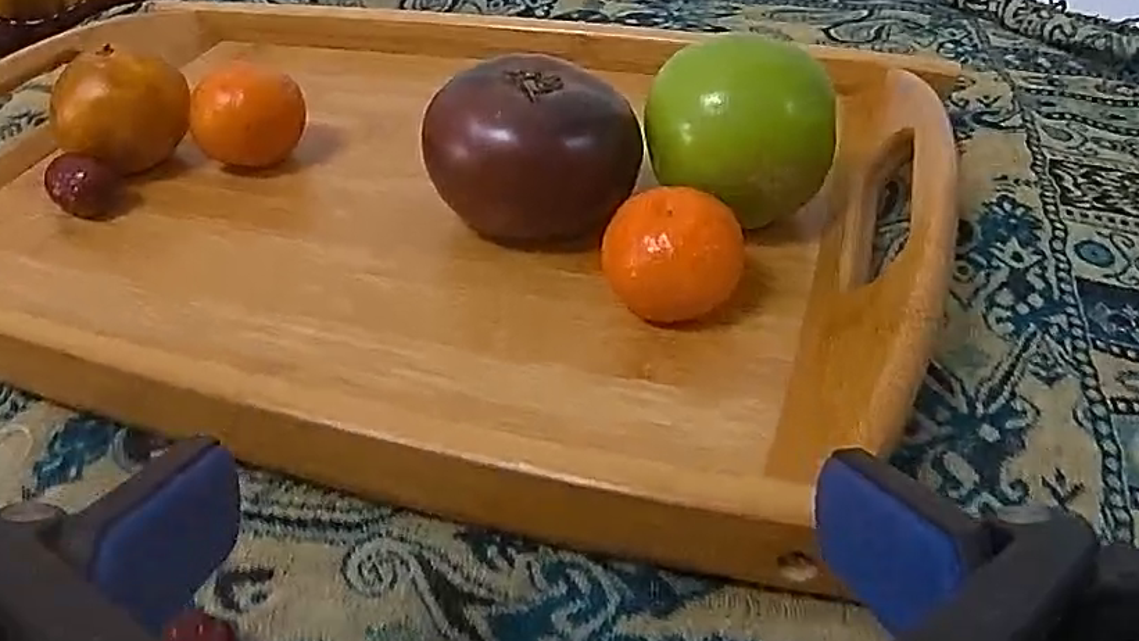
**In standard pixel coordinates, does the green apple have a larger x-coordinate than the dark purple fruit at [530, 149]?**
Yes.

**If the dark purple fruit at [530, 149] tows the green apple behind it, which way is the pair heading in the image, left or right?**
Left.

